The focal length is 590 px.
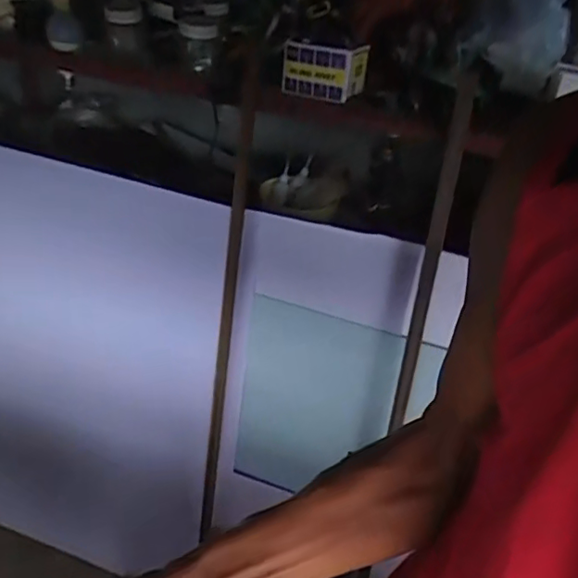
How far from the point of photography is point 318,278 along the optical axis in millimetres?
1040

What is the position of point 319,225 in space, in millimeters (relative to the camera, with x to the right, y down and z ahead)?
(51, -108, 1006)

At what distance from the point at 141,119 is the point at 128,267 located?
48.4 cm

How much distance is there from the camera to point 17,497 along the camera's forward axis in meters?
1.49

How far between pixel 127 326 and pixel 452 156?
0.86 m

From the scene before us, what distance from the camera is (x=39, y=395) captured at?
1.44m

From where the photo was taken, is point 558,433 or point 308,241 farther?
point 308,241

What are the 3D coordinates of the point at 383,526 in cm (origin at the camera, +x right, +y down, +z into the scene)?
(7.0, 17.4, 43.5)

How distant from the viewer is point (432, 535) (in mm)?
437

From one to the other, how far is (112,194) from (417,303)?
1.992 ft

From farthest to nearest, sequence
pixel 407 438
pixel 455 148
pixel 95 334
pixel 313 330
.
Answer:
pixel 95 334
pixel 313 330
pixel 455 148
pixel 407 438

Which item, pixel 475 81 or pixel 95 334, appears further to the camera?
pixel 95 334

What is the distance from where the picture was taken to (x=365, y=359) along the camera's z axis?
1.11m

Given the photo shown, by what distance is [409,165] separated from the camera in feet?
3.66

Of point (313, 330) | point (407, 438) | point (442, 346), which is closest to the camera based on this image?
point (407, 438)

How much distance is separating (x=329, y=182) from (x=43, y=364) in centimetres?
81.1

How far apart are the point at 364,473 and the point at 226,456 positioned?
0.83 metres

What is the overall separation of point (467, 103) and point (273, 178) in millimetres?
491

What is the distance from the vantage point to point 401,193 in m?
1.14

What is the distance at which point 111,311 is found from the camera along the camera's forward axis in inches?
53.63

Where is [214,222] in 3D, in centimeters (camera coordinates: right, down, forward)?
(-14.7, -13.1, 117.2)

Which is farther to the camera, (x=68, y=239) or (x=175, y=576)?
(x=68, y=239)

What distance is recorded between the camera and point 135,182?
3.603 ft
